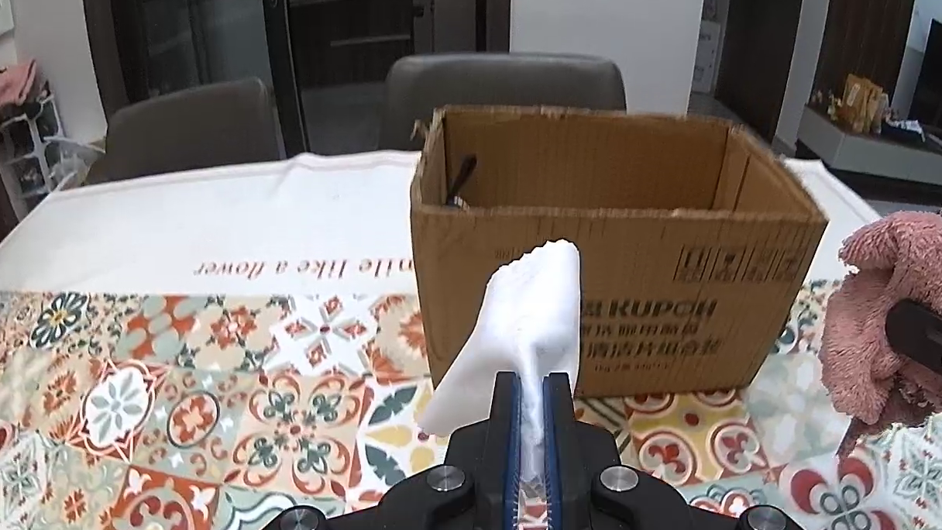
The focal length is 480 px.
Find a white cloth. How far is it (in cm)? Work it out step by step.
Location: (525, 332)
Edges: (475, 324), (576, 376)
Apparent size = sqrt((576 - 475)^2 + (376 - 324)^2) = 114 px
True size: about 3.4 cm
Distance from the camera = focal length * true size / apparent size = 480 * 3.4 / 114 = 14.3 cm
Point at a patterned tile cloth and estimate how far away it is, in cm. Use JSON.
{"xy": [275, 418], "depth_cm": 29.1}
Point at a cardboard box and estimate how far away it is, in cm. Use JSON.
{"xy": [697, 237], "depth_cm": 23.4}
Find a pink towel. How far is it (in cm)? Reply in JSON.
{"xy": [908, 254], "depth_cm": 12.8}
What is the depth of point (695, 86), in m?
3.405
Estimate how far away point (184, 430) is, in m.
0.269
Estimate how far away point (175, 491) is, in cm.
22.9
